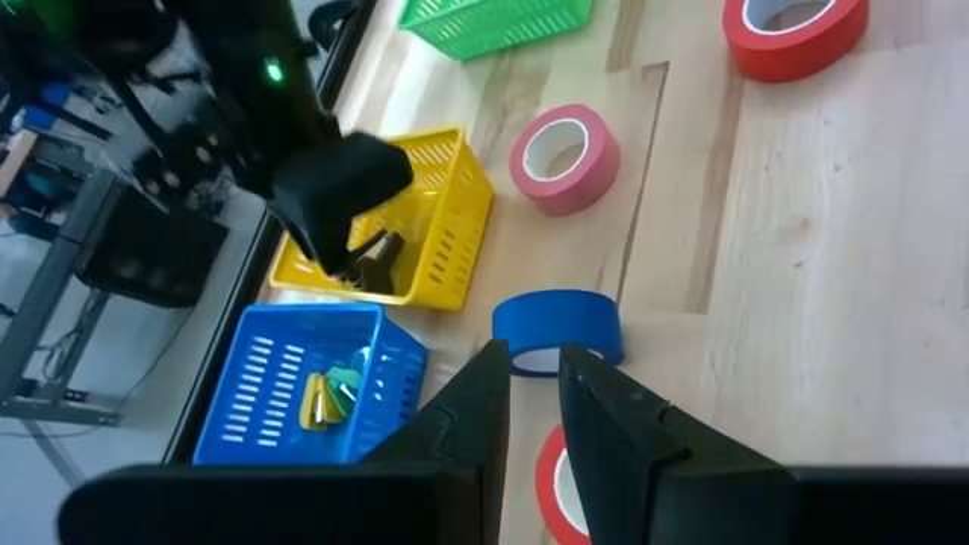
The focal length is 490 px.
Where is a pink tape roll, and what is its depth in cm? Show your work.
Location: (567, 186)
Edge pixels: (529, 197), (603, 123)
Span in pixels = √((603 − 529)² + (197 − 123)²) = 105 px
Actual span ≈ 5.8 cm
Distance = focal length × actual span ÷ span in pixels = 490 × 5.8 ÷ 105 = 27.1 cm
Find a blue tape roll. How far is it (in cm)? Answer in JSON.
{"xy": [550, 318], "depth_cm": 20.9}
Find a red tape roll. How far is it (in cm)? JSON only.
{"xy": [782, 55], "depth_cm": 23.1}
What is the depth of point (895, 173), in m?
0.20
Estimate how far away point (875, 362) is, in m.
0.19
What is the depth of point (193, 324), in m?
2.49
